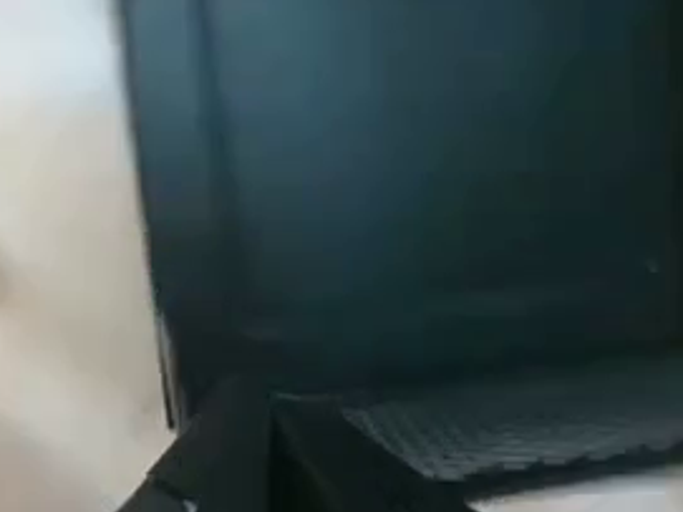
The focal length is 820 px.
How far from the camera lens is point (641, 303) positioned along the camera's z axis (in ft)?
0.555

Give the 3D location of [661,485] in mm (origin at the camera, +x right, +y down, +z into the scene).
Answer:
(62, 46, 177)

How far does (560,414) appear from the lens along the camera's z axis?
167 millimetres

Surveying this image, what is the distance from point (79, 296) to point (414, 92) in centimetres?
7.2

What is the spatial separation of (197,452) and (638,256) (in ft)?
0.377

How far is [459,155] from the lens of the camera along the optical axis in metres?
0.158

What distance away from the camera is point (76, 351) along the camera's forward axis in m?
0.146

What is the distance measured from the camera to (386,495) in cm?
7.3

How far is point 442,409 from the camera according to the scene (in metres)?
0.162

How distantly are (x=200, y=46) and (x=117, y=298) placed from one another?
0.048m

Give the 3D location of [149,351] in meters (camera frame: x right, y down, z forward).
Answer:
(-0.036, 0.018, 0.149)

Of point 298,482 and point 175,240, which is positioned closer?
point 298,482

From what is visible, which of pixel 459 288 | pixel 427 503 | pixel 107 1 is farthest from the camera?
pixel 459 288

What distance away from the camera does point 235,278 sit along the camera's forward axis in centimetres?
15.0

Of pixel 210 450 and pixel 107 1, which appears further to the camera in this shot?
pixel 107 1

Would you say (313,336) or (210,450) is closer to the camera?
(210,450)

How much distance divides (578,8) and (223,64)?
66 millimetres

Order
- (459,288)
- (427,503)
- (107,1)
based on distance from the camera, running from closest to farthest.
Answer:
(427,503) → (107,1) → (459,288)

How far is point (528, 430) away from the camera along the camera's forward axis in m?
0.166

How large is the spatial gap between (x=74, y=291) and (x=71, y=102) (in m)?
0.034

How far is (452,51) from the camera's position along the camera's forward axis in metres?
0.155

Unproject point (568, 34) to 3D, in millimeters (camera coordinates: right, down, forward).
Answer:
(40, -41, 160)

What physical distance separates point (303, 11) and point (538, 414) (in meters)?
0.088
